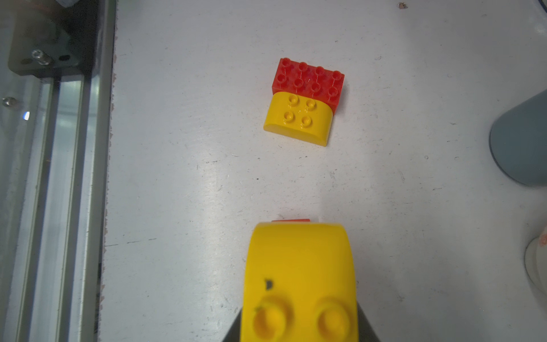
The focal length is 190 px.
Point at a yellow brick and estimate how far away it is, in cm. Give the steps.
Pixel: (299, 118)
Edge pixels: (269, 109), (330, 125)
Apparent size = sqrt((330 - 269)**2 + (125 - 109)**2) = 63 px
Actual size ~ 5.8 cm
Distance from the camera = focal length * actual size / apparent size = 190 * 5.8 / 63 = 17.5 cm
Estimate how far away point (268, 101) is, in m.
0.196
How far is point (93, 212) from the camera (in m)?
0.170
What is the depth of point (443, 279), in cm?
16.3
